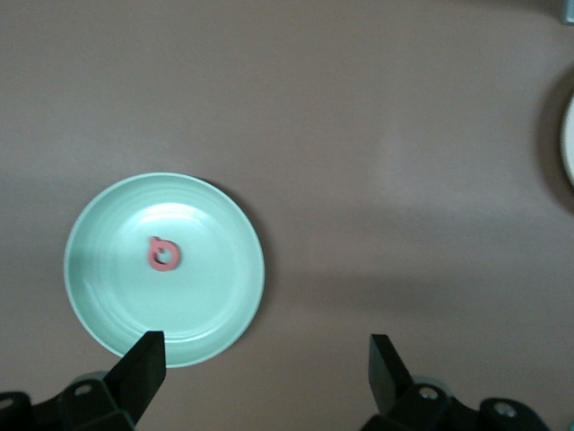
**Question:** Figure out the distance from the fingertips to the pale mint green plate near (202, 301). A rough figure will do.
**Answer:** 226 mm

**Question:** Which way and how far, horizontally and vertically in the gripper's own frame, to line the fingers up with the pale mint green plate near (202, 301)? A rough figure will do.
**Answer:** left 84 mm, down 44 mm

